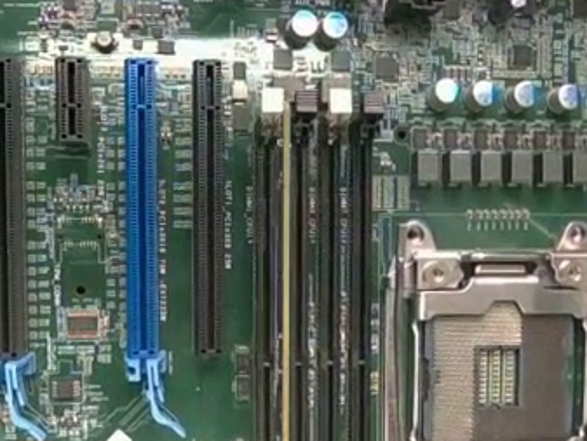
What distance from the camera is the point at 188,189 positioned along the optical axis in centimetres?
21.5

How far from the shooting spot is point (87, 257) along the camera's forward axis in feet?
0.690

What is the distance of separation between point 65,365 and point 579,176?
0.175 m

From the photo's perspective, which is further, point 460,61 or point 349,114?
point 460,61

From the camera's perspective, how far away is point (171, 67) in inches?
8.49

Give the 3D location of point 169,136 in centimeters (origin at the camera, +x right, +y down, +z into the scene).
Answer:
(-3.9, -2.6, 21.5)

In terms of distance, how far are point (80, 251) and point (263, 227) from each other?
58 millimetres

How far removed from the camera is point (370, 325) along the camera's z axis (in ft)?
0.730

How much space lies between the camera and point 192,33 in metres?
0.217

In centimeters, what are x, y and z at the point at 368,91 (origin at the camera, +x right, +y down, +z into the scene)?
(2.4, -4.1, 22.6)

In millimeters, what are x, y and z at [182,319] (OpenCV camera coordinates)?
(-35, 32, 214)

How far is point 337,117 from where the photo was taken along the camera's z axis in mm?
208

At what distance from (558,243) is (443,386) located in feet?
0.202

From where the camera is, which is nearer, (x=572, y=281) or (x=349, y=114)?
(x=349, y=114)

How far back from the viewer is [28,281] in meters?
0.207

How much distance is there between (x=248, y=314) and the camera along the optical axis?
0.218m

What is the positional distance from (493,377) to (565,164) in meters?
0.074

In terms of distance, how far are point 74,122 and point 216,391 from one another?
0.309 ft

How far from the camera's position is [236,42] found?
21.9cm

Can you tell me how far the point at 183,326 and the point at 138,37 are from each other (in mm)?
92

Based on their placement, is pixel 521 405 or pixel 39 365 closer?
pixel 39 365
